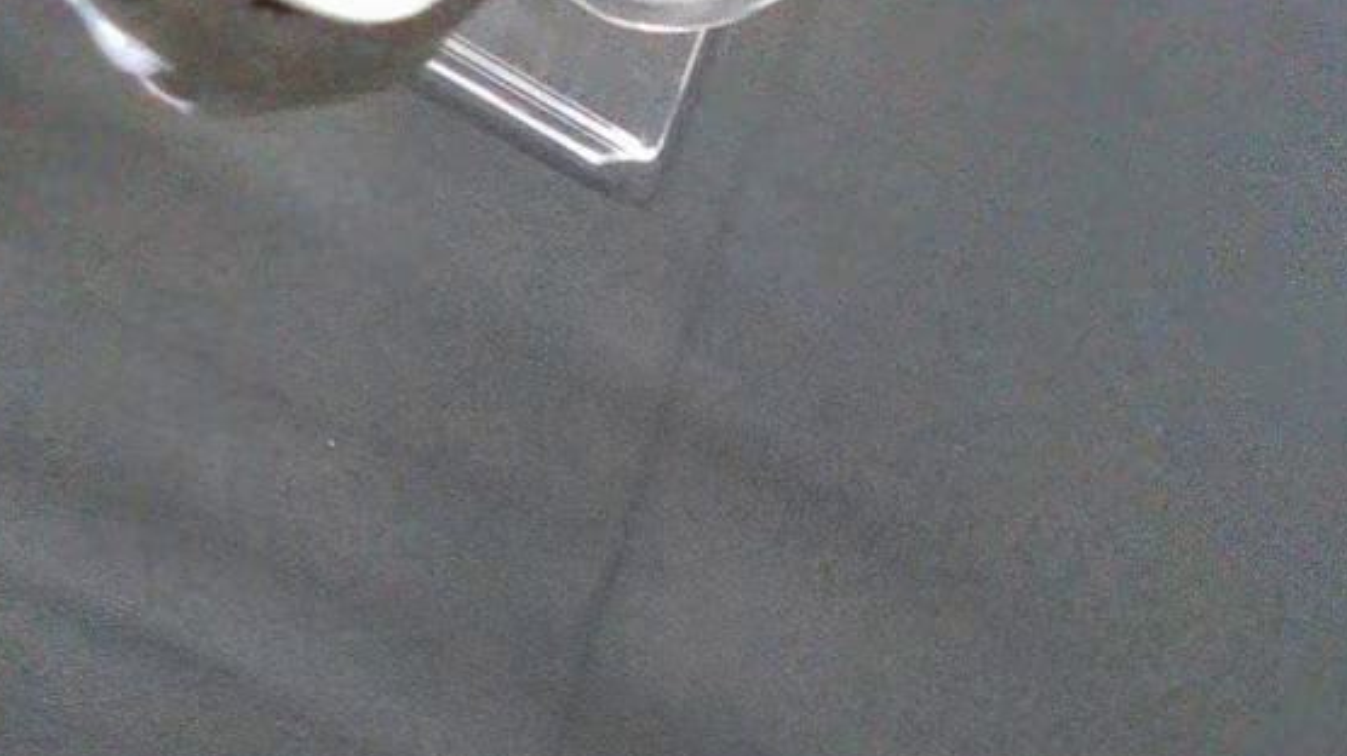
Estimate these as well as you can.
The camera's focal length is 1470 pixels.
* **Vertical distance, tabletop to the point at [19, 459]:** 0.0 in
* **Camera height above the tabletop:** 10.6 in
